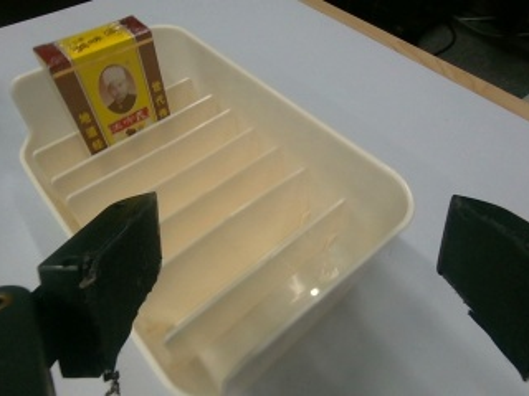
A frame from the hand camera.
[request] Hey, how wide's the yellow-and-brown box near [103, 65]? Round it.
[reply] 2 inches.
